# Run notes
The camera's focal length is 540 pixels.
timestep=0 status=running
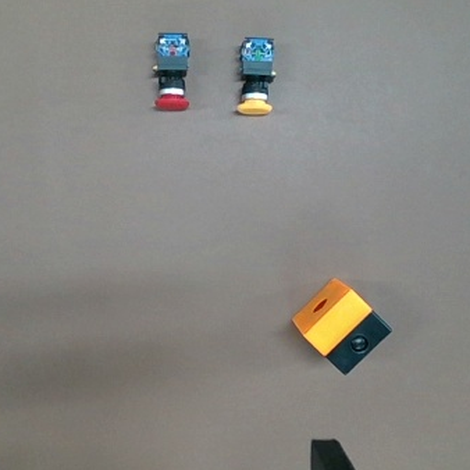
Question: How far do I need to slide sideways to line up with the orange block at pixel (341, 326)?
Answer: 178 mm to the right

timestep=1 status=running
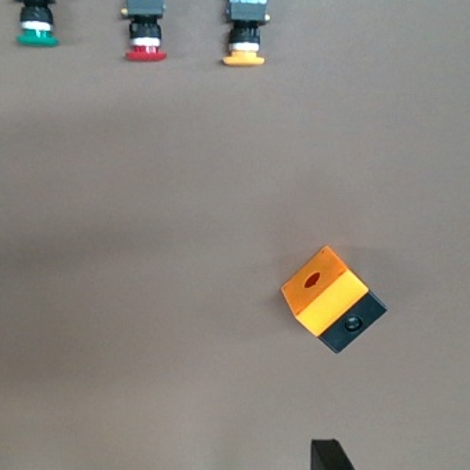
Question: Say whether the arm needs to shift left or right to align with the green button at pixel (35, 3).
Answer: left

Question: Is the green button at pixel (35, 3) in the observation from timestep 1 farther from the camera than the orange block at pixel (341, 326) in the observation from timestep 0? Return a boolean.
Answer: false

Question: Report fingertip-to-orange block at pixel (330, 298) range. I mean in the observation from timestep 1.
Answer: 404 mm

